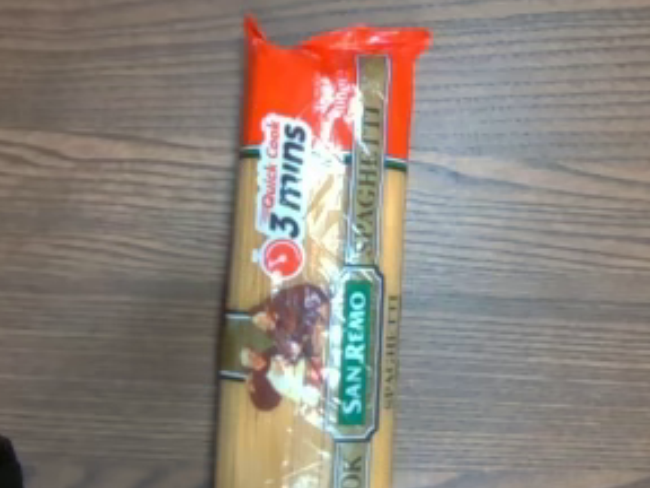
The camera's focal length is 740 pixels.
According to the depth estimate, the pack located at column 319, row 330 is 339 mm from the camera.
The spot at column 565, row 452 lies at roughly 376 mm from the camera.
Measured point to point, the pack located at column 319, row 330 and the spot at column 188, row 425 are 87 mm apart.
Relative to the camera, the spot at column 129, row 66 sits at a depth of 376 mm.
